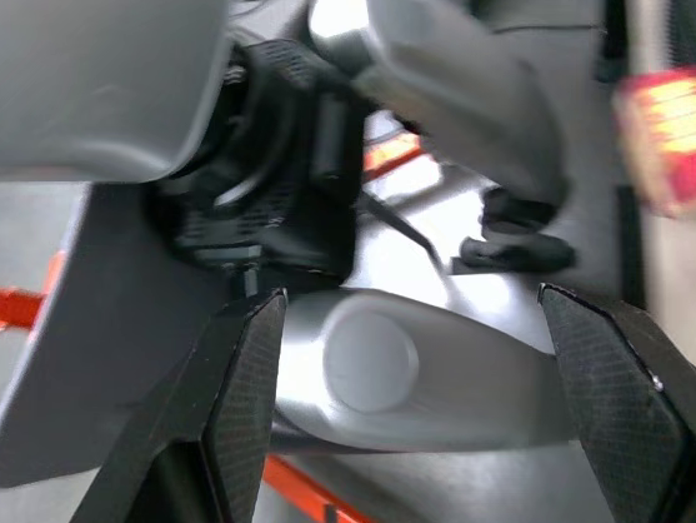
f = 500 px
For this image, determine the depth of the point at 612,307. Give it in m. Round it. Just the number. 0.08
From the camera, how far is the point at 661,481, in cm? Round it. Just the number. 6
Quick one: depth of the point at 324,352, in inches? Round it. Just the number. 10
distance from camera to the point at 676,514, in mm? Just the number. 64
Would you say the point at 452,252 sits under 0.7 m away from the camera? no
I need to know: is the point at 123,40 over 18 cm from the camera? no
